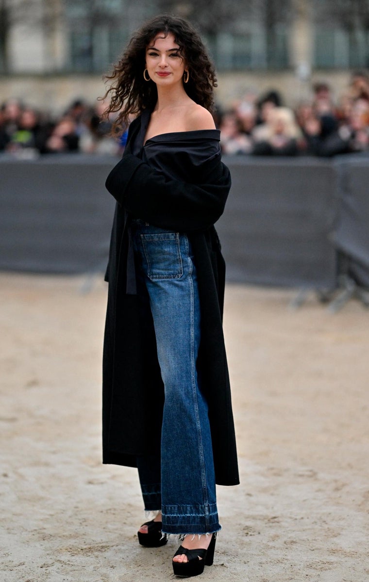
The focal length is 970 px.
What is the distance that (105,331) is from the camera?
391 cm

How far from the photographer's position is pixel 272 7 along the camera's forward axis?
136 ft

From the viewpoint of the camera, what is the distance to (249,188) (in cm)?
970

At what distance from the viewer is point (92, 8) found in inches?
1692

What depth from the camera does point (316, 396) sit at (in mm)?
6441

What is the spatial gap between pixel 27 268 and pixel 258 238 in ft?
9.69

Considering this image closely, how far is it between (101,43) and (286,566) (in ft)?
143

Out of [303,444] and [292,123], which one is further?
[292,123]

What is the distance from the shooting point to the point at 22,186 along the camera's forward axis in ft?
36.4

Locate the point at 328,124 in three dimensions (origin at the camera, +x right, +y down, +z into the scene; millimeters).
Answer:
(1959, -2270, 13242)

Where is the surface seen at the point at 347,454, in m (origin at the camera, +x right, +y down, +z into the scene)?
(0.87, 0.87, 5.20)

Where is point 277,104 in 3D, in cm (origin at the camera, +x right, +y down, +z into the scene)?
(181, -362, 1884)

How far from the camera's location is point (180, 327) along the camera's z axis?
12.0 feet

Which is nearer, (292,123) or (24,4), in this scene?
(292,123)

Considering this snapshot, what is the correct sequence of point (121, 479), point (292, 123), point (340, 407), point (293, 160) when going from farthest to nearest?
1. point (292, 123)
2. point (293, 160)
3. point (340, 407)
4. point (121, 479)

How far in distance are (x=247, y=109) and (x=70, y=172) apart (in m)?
7.39

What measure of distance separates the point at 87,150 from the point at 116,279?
1189 centimetres

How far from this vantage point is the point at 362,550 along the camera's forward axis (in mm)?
3902

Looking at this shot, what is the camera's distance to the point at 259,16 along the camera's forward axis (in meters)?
41.8

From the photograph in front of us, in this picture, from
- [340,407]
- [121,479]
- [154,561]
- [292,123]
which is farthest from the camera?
[292,123]

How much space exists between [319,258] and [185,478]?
19.3 feet

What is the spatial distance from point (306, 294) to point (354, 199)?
1.23 m

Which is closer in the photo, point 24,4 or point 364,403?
point 364,403
